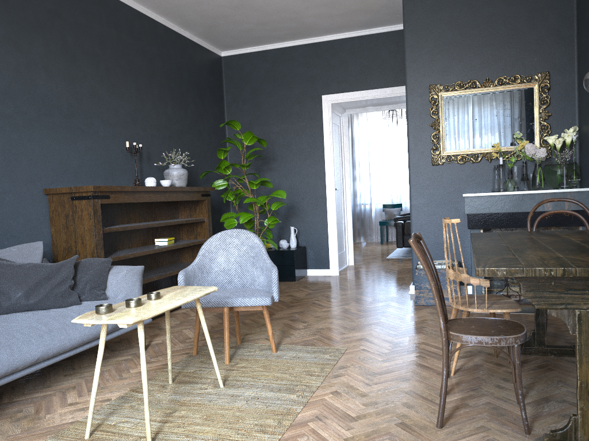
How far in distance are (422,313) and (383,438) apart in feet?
7.35

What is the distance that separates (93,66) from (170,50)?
1358mm

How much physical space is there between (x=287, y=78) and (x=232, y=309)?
13.3 feet

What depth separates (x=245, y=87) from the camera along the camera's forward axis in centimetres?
673

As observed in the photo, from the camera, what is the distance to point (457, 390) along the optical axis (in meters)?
2.55

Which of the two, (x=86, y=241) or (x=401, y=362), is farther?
(x=86, y=241)

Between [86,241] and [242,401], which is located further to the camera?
[86,241]

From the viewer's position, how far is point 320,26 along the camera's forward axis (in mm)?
5970

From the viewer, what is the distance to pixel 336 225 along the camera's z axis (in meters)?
6.47

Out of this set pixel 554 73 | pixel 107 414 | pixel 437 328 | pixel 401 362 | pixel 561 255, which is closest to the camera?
pixel 561 255

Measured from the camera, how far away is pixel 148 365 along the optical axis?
10.5 ft

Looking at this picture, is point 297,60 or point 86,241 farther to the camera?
point 297,60

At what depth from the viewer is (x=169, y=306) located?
2.30m

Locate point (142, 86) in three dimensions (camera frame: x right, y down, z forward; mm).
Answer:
(-1519, -1417, 5093)

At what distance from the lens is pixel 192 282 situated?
3360 millimetres

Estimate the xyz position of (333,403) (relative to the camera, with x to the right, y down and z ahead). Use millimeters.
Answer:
(191, 849, 2472)

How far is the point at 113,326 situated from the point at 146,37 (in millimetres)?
3308

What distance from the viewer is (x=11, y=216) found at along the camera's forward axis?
358 centimetres

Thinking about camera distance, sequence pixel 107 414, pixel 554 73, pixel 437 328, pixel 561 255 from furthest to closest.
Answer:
pixel 554 73 > pixel 437 328 > pixel 107 414 > pixel 561 255

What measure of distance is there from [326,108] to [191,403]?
181 inches

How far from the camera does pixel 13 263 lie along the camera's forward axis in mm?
3002

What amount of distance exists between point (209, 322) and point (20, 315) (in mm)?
1669

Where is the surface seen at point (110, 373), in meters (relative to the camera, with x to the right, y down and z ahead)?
(-1.11, 0.88, 3.09)
